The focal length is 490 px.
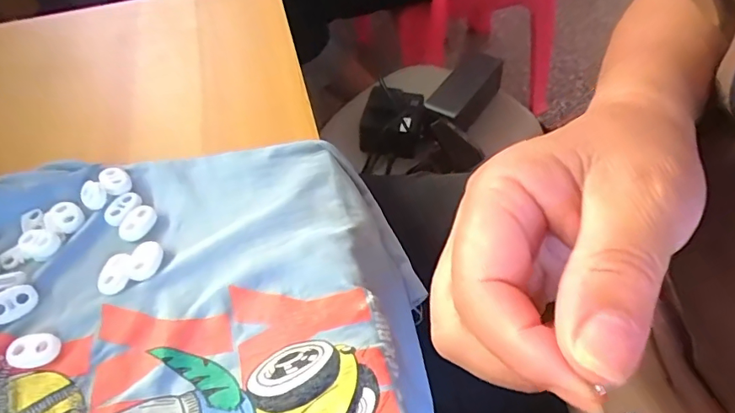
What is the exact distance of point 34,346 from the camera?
22.7 centimetres

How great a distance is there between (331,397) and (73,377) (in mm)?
117

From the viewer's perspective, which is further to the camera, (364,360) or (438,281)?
(364,360)

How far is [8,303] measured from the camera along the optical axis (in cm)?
24.0

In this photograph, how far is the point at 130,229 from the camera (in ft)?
0.864

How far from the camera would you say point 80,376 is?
22.1 centimetres

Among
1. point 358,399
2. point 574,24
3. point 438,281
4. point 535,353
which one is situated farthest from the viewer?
point 574,24

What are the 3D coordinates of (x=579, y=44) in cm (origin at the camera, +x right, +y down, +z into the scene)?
(54.1, -41.4, 126.0)

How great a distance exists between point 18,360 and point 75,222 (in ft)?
0.258

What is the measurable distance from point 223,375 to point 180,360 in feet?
0.072

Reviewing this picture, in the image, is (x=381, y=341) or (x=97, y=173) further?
(x=97, y=173)

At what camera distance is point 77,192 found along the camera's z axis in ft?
0.936

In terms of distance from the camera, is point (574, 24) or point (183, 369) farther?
point (574, 24)

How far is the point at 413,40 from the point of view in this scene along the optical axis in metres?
0.793

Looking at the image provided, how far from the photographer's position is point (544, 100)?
1.068 meters

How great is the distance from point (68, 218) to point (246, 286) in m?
0.115

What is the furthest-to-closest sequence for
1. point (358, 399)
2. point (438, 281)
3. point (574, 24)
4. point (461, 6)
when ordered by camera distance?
1. point (574, 24)
2. point (461, 6)
3. point (358, 399)
4. point (438, 281)

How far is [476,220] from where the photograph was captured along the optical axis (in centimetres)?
14.4

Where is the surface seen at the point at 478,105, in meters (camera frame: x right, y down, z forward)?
(0.143, -0.130, 0.635)

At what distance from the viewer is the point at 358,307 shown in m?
0.233

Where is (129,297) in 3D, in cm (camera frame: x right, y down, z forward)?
(-11.7, 4.5, 24.3)

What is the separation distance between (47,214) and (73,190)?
0.061ft

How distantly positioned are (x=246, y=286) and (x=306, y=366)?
0.053 meters
